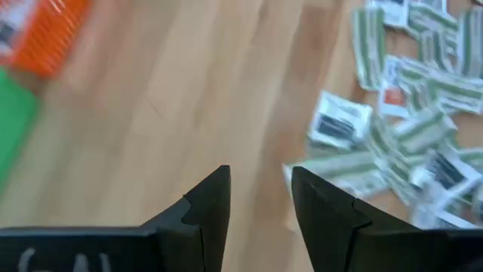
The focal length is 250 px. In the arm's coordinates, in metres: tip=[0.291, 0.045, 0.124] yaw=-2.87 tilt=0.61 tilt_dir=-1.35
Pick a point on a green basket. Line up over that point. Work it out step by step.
Green basket: at (19, 102)
Spot straight below the gripper: (249, 192)
Offset right in the image ≈ -0.199 m
Offset up in the image ≈ 0.073 m
Image right, in the arm's axes = (cos(yaw), sin(yaw)) = (cos(-2.87), sin(-2.87)) = (-0.963, -0.268)
Image up, in the arm's axes = (-sin(yaw), cos(yaw)) = (0.268, -0.963)
Move = offset right × image right + offset up × image up = -0.199 × (-0.963, -0.268) + 0.073 × (0.268, -0.963) = (0.211, -0.017) m
Target = tip + move = (0.291, 0.045) + (0.211, -0.017) = (0.502, 0.028) m
Length of the move = √(0.211² + (-0.017)²) = 0.212 m
Lined up before moving (within 0.02 m)? 0.212 ≥ 0.02, so no
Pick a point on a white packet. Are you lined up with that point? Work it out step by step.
White packet: at (341, 121)
Spot straight below the gripper: (249, 192)
Offset right in the image ≈ 0.089 m
Offset up in the image ≈ 0.067 m
Image right, in the arm's axes = (cos(yaw), sin(yaw)) = (cos(-2.87), sin(-2.87)) = (-0.963, -0.268)
Image up, in the arm's axes = (-sin(yaw), cos(yaw)) = (0.268, -0.963)
Move = offset right × image right + offset up × image up = 0.089 × (-0.963, -0.268) + 0.067 × (0.268, -0.963) = (-0.068, -0.088) m
Target = tip + move = (0.291, 0.045) + (-0.068, -0.088) = (0.223, -0.043) m
Length of the move = √((-0.068)² + (-0.088)²) = 0.111 m
Lined up (within 0.02 m)? 0.111 ≥ 0.02, so no
